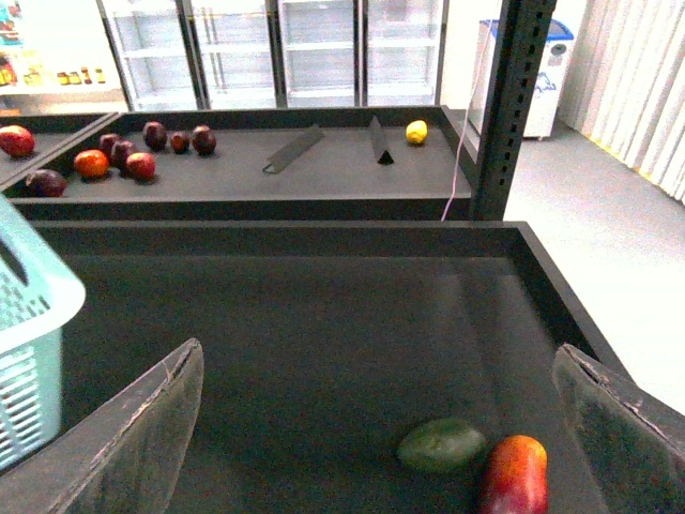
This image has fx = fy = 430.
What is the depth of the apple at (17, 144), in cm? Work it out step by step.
Actual span ≈ 10.0 cm
Edge pixels: (17, 125), (17, 156)
Span in pixels = 156 − 125 = 31 px
Depth = focal length × actual span ÷ span in pixels = 430 × 10.0 ÷ 31 = 138.7 cm
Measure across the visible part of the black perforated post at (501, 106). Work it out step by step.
Actual span ≈ 7.2 cm
Edge pixels: (486, 104), (528, 112)
Span in pixels = √((528 − 486)² + (112 − 104)²) = 43 px
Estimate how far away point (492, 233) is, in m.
0.816
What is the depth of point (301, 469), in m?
0.484
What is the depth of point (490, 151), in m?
0.771
